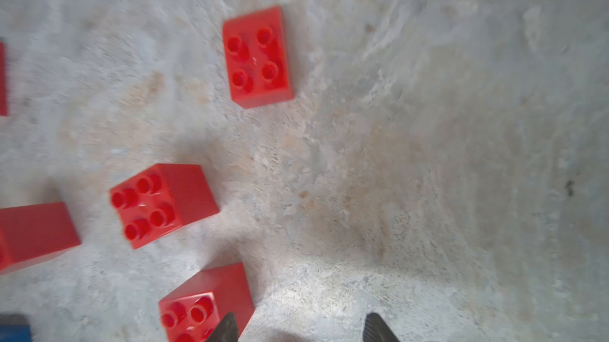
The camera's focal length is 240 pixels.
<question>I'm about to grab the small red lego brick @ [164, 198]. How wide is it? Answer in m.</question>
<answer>I'd say 0.031 meters.</answer>
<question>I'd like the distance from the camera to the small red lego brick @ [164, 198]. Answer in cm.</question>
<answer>It's about 12.0 centimeters away.</answer>
